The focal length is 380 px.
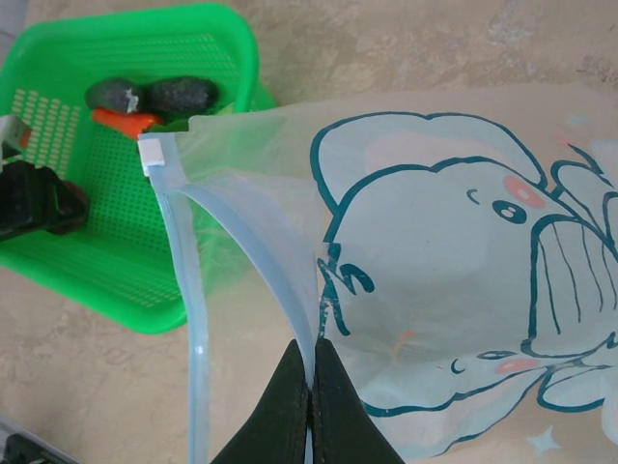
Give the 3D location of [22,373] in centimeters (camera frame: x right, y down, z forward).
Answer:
(-39.9, 20.2, 53.0)

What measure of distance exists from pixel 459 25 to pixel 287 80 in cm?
15.9

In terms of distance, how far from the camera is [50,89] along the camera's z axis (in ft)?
1.554

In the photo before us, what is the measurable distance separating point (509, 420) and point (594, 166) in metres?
0.177

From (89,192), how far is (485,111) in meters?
0.473

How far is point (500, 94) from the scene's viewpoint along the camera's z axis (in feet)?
0.929

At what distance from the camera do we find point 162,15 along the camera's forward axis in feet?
1.065

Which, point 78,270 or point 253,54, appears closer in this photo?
point 253,54

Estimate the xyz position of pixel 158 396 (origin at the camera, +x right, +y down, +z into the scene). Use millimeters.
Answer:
(-160, 181, 410)

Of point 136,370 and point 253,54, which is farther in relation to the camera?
point 136,370

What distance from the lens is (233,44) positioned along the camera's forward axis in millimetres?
298

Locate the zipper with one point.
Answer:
(249,239)

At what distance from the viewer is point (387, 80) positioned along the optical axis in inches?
12.85

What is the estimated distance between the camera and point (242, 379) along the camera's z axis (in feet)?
1.134

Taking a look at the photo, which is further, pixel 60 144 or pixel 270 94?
pixel 60 144

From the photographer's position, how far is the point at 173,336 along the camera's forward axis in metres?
0.409

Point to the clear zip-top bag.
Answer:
[454, 251]

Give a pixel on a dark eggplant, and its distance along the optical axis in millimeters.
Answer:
(182, 94), 385 millimeters

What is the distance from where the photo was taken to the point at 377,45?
33.4cm

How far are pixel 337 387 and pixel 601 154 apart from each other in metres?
0.270
